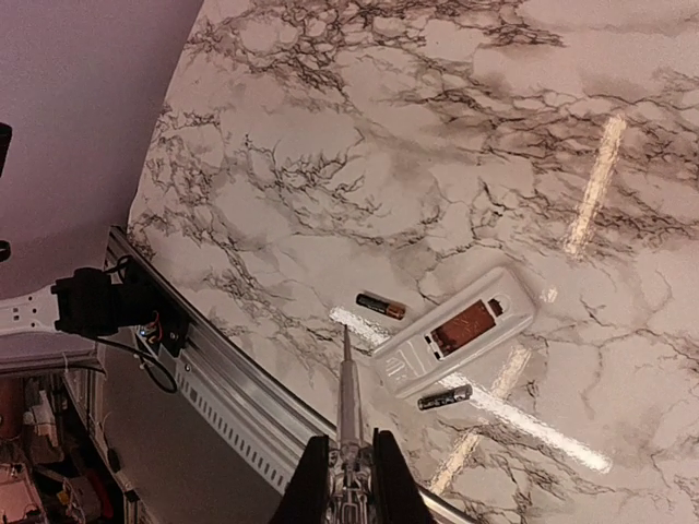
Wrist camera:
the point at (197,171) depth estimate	18 in
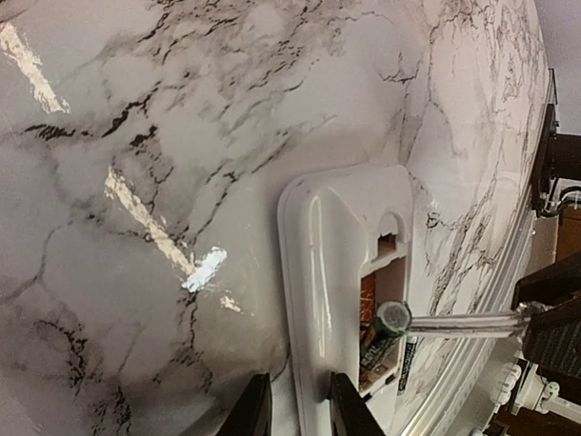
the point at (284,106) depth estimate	3 in
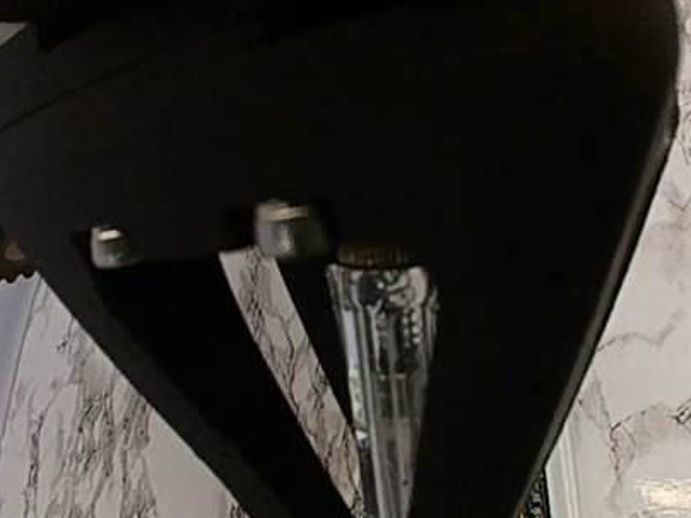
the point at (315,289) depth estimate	4 in
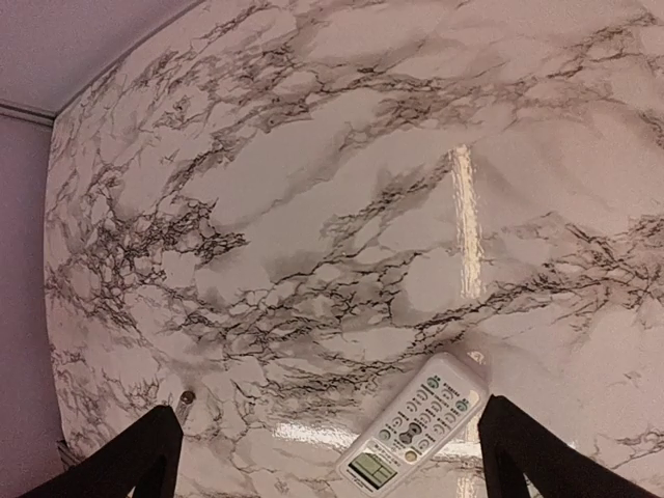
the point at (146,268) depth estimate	15 in
